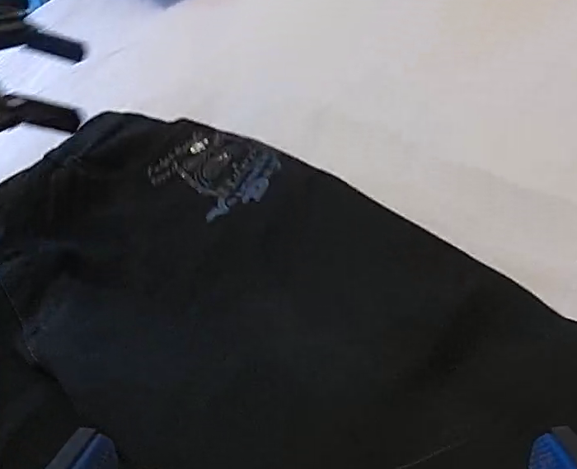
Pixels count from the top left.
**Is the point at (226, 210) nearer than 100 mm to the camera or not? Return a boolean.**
false

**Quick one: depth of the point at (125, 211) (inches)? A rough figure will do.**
13 in

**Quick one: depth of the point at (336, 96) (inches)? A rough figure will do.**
16 in

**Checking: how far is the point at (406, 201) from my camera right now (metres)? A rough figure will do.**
0.31 m

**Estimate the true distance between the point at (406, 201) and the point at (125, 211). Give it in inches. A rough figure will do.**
7 in

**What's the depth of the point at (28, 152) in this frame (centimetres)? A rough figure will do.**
49 cm

